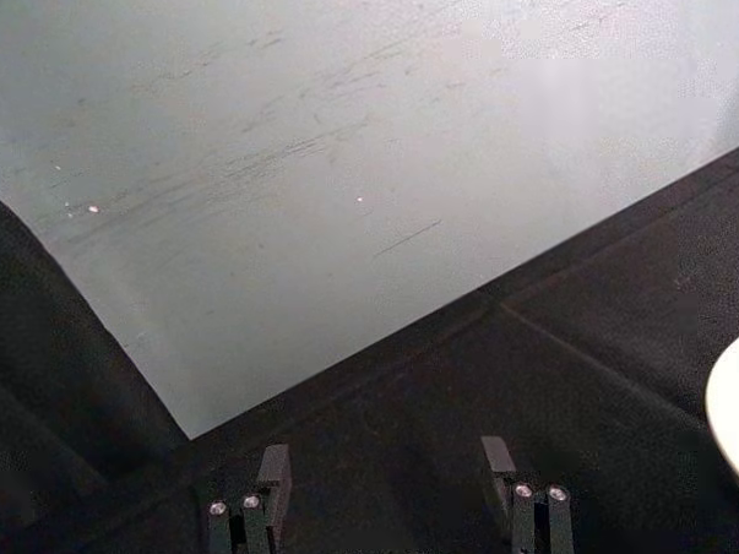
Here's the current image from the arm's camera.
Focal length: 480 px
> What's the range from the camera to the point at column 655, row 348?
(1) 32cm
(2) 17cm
1
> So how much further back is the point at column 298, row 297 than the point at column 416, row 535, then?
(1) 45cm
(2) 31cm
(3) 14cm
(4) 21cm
1
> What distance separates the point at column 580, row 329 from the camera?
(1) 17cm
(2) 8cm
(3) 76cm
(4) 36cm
4
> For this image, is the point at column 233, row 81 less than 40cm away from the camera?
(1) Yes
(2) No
2
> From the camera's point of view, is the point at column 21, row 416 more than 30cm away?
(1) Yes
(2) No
1
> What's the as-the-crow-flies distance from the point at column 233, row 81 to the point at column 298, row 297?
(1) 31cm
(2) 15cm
1
